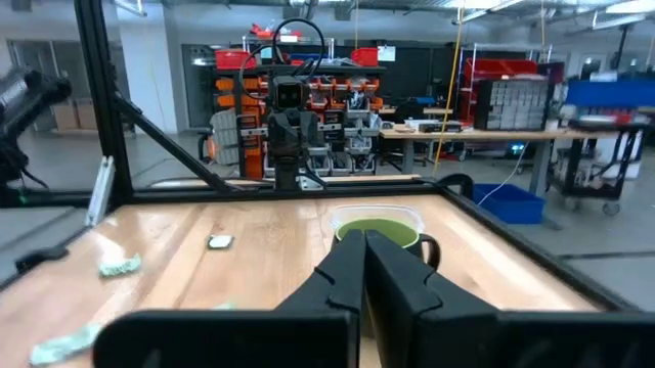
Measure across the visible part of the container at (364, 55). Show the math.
True size ≈ 17.8 cm
Edges: (351, 57), (377, 57)
Size in the image = 377 − 351 = 26 px
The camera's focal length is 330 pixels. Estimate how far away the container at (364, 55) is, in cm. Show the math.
Distance = focal length × true size / size in the image = 330 × 17.8 / 26 = 225.9 cm
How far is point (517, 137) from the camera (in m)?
2.378
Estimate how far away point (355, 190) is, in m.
0.776
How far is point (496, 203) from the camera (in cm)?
244.1
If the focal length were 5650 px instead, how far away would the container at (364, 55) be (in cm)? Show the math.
Distance = focal length × true size / size in the image = 5650 × 17.8 / 26 = 3868.1 cm
